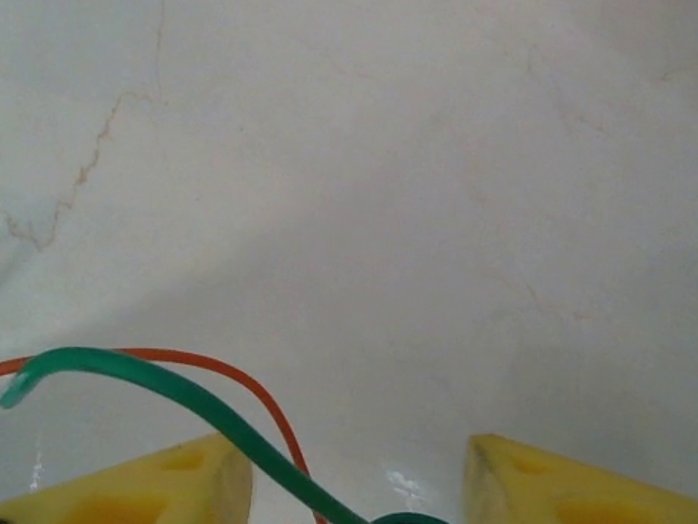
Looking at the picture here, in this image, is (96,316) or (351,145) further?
(96,316)

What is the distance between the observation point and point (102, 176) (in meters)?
0.256

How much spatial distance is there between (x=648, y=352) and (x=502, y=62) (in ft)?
0.294

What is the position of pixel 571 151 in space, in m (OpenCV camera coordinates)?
(0.061, -0.030, 0.157)

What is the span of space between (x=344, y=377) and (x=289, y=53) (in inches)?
4.54

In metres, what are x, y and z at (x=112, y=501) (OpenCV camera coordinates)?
(-0.030, 0.030, 0.073)

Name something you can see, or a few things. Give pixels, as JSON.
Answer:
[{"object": "red wire", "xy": [276, 415]}, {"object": "green wire", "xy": [213, 422]}]

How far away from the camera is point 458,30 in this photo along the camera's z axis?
0.575ft

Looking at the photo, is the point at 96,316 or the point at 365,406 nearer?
the point at 365,406

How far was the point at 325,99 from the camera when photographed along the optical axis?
0.651 feet

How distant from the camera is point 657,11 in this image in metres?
0.148

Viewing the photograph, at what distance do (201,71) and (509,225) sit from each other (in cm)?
13.8

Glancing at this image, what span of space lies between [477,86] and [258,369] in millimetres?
120

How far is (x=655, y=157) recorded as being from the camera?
14.7cm

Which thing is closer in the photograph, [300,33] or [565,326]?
[565,326]

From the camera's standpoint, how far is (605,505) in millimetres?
72

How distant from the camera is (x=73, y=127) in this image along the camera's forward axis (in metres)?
0.268

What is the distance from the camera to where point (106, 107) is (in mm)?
256
